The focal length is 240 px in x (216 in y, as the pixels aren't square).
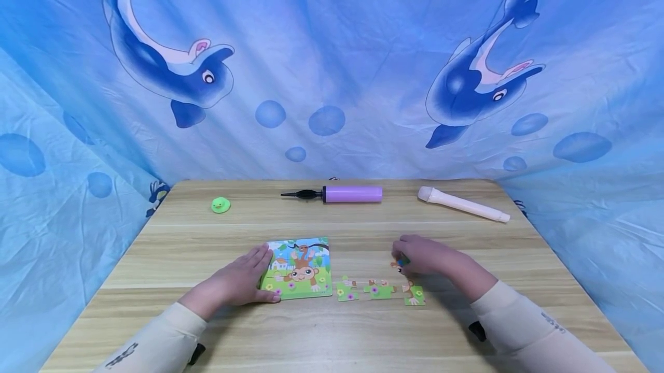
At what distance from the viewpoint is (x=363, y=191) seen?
66.0 centimetres

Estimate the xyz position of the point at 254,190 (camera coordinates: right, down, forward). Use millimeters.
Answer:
(-246, 14, 716)

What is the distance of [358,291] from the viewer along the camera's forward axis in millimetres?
494

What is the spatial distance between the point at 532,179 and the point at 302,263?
633mm

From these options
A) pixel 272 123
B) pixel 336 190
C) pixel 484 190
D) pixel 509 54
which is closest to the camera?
pixel 509 54

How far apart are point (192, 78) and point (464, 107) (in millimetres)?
579

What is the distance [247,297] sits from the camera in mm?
428

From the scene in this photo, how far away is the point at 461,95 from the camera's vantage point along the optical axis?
0.510 m

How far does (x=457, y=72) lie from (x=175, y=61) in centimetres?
53.7

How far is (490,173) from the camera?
73.8cm

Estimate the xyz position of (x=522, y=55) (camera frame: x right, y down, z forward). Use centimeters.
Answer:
(35.1, -27.7, 45.7)

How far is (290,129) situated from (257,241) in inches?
12.42

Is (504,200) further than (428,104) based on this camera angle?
Yes

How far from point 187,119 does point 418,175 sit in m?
0.646

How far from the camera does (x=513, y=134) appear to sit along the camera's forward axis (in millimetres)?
604

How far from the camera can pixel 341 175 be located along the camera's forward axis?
75.2 centimetres

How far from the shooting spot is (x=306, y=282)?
50.6cm

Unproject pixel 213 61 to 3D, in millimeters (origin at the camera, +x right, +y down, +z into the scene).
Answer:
(-236, -263, 458)

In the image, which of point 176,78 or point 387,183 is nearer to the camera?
point 176,78

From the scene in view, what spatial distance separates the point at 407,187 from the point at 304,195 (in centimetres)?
31.1

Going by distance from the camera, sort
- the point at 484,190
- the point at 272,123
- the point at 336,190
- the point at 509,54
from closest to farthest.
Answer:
the point at 509,54
the point at 272,123
the point at 336,190
the point at 484,190

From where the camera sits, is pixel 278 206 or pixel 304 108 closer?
pixel 304 108

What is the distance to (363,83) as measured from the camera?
19.19 inches
